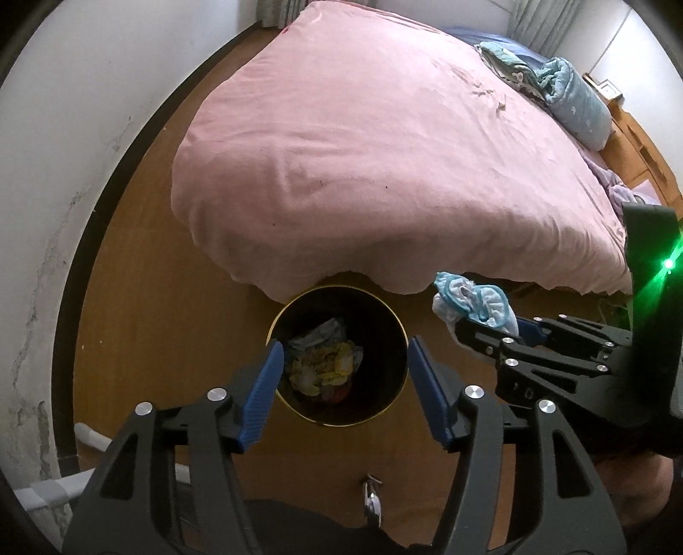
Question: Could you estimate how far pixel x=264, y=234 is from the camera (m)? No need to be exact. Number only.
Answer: 0.34

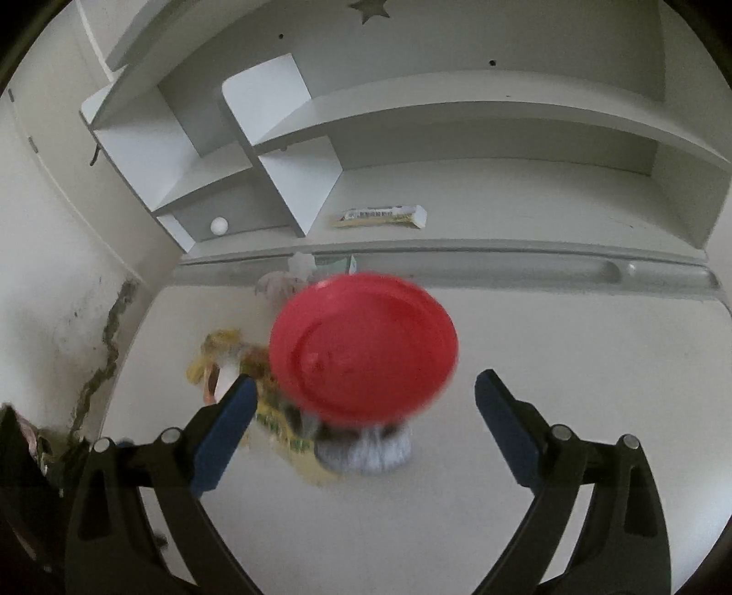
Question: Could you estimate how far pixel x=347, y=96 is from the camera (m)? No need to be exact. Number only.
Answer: 0.22

